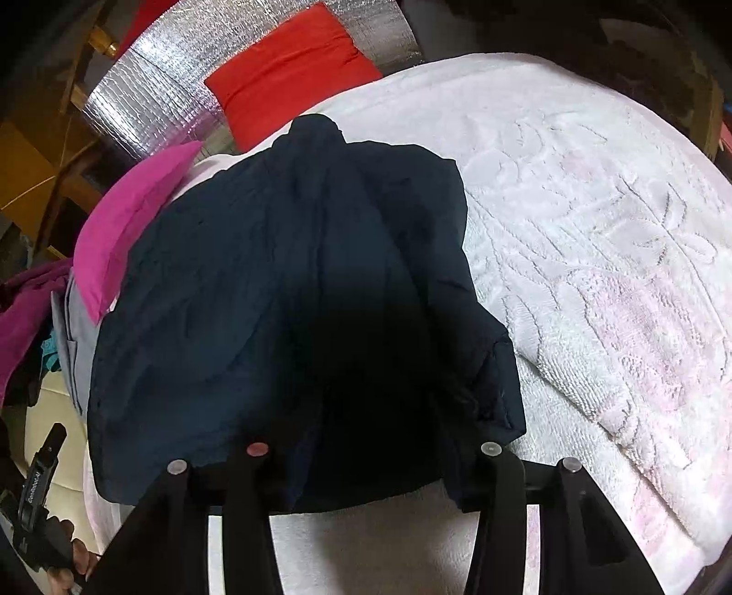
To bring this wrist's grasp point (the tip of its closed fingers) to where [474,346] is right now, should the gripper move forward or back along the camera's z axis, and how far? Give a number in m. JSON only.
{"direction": "back", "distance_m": 0.028}

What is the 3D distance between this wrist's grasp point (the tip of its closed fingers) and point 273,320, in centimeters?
6.0

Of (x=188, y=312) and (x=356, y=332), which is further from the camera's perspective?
(x=188, y=312)

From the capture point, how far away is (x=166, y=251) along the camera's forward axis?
19.6 centimetres

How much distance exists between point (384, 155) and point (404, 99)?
0.242m

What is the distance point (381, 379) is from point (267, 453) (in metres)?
0.055

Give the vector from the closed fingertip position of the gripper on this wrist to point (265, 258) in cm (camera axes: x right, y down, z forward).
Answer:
(-5.8, -7.1, 1.5)

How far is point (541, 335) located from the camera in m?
0.118

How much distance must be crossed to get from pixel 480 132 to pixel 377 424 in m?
0.244

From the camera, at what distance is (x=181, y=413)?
0.122 metres

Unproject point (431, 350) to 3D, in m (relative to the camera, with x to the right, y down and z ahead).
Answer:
(0.024, 0.011, 0.110)

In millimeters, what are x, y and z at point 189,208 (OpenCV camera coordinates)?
(-166, -104, 206)

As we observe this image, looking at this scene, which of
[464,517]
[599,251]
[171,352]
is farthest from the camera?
[171,352]

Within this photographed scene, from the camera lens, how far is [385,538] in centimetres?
10.0

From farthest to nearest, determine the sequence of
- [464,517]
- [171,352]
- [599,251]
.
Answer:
[171,352] > [599,251] > [464,517]

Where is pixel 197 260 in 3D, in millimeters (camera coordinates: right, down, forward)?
(-123, -44, 172)

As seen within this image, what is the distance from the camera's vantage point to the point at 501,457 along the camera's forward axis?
0.066 meters

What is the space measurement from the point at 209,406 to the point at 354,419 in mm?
76

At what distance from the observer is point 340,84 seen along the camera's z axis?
45.9 cm

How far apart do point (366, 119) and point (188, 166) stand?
13.60 inches

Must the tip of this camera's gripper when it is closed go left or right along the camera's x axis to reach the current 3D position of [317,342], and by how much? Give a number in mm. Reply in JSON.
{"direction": "left", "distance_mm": 24}

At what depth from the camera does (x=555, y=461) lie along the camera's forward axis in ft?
0.302

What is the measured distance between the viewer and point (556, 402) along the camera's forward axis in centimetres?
10.4

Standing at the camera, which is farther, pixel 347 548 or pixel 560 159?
pixel 560 159

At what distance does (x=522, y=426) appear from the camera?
0.308 ft

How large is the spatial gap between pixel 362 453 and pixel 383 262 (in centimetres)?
8.2

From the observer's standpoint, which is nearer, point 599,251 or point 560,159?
point 599,251
